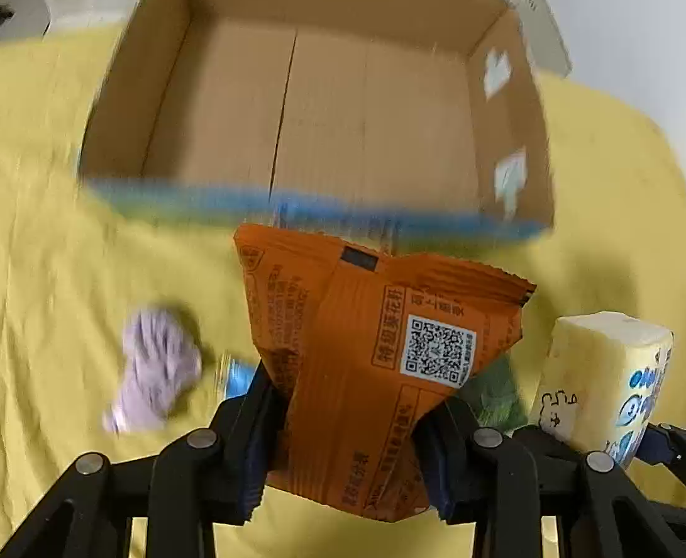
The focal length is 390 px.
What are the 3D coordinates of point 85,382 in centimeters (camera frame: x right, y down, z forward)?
(-21.0, 8.8, 25.8)

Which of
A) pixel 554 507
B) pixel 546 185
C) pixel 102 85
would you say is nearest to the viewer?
pixel 554 507

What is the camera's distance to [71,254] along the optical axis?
270mm

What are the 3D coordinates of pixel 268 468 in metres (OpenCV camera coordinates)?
(-0.019, 0.049, 0.089)

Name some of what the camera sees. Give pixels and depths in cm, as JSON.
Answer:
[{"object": "orange snack bag", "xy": [375, 358], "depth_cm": 8.4}, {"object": "open cardboard box", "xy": [312, 106], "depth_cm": 33.5}, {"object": "lilac soft cloth", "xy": [156, 371], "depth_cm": 25.6}]

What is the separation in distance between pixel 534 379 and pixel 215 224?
318 millimetres

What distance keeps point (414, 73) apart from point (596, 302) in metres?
0.315

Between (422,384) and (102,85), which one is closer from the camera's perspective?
(422,384)

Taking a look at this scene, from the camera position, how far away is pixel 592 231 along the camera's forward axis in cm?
36.6

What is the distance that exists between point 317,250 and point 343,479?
0.199 ft

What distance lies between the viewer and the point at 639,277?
363 millimetres

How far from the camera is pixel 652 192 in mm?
390

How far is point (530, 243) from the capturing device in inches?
13.91

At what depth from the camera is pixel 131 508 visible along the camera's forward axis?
2.46 inches

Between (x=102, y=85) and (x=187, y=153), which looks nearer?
(x=102, y=85)

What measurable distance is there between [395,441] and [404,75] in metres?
0.376

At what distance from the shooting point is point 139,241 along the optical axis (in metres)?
0.285

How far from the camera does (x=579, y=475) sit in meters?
0.065
